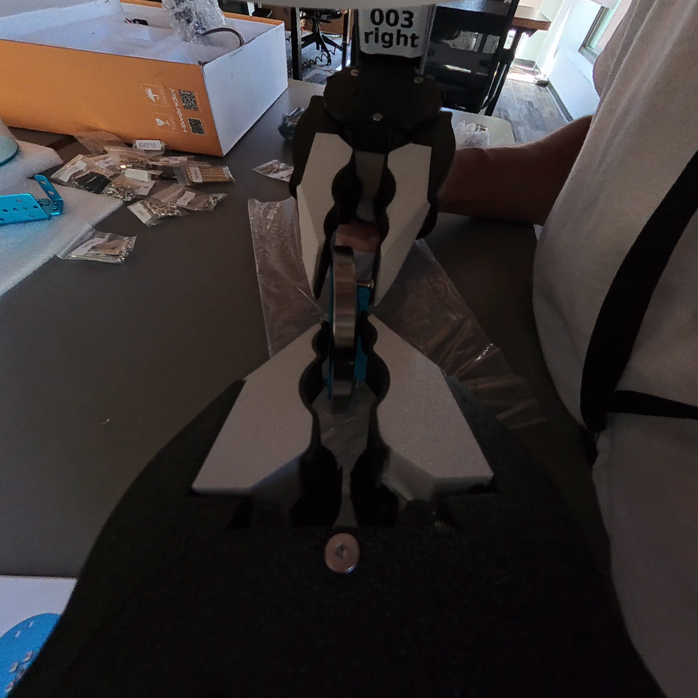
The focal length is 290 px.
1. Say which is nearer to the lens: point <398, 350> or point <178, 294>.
Point <398, 350>.
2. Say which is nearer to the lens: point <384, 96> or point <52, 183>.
Point <384, 96>.
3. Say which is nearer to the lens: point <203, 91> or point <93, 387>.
Point <93, 387>.
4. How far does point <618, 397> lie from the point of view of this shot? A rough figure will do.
17 centimetres.
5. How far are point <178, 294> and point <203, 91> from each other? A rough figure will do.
25 centimetres.
